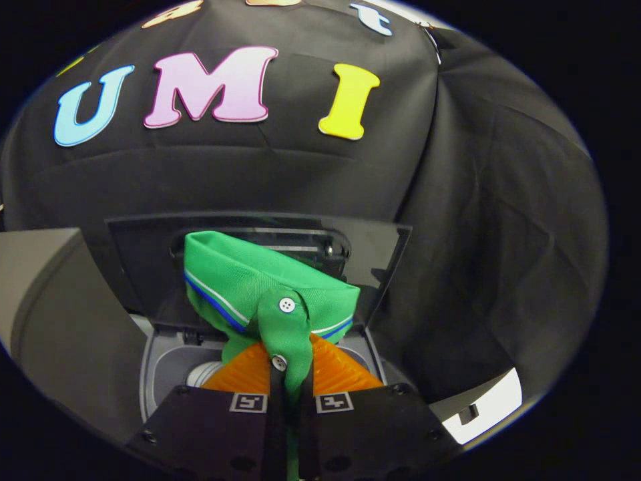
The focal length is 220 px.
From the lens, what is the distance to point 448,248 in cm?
66.6

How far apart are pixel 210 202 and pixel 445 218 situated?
771mm

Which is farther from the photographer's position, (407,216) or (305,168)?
(407,216)

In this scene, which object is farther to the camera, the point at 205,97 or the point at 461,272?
the point at 461,272

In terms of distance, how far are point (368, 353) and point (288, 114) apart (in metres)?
0.69

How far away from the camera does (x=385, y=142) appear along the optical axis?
0.66 metres

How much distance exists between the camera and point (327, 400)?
60 mm

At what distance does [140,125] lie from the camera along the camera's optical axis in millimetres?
369

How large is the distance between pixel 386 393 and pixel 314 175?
0.67 metres

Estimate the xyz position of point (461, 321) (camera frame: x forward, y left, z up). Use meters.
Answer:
(0.597, -0.506, -0.311)

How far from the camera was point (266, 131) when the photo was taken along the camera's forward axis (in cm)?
53.1

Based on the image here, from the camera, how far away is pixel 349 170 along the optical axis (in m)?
0.68

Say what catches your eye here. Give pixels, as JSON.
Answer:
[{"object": "green shirt", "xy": [263, 287]}]

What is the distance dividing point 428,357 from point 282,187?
92.6 cm

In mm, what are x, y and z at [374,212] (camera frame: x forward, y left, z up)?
(821, -211, 122)

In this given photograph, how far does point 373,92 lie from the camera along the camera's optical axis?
53.1cm

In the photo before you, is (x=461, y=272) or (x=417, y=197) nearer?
(x=461, y=272)

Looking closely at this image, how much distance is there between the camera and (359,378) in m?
0.08
